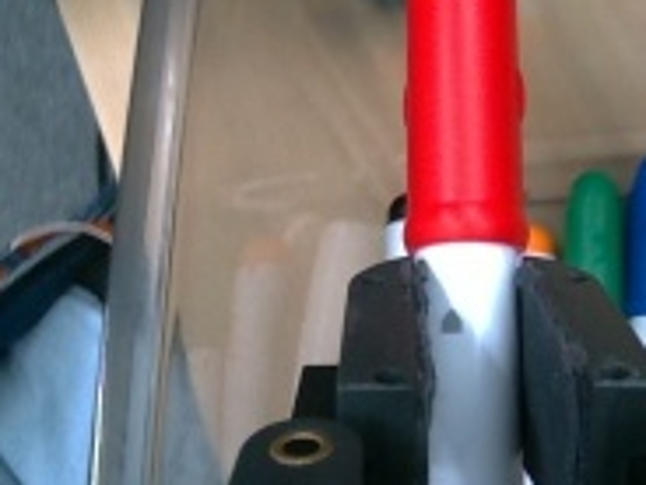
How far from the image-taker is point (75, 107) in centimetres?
107.6

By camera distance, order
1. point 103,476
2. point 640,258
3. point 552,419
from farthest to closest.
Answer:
1. point 640,258
2. point 103,476
3. point 552,419

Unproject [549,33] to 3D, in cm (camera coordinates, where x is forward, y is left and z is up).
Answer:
(24.3, -7.4, 6.8)

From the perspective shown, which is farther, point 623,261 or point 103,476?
point 623,261

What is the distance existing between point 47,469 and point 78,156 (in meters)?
0.803

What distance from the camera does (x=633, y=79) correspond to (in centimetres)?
23.0

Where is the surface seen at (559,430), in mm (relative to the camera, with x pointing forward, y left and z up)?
(78, -25, -20)

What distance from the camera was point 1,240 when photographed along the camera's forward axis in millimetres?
1048

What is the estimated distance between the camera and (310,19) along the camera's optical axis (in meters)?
0.162

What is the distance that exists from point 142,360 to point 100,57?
21.1 cm

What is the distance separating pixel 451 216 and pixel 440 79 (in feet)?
0.073

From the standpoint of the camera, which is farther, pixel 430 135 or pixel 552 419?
pixel 430 135

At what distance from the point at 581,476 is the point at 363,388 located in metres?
0.023

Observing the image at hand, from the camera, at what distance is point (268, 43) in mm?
150

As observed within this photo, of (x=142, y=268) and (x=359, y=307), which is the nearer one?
(x=359, y=307)

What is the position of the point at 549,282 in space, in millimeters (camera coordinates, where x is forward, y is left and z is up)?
(92, -28, -5)

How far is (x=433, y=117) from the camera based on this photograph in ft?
0.361

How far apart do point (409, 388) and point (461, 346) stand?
0.022 meters

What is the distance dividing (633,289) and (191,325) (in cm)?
12.5

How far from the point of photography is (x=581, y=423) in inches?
2.82

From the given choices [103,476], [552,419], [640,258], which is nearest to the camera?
[552,419]

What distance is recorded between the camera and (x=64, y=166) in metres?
1.053

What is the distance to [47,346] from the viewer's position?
12.88 inches
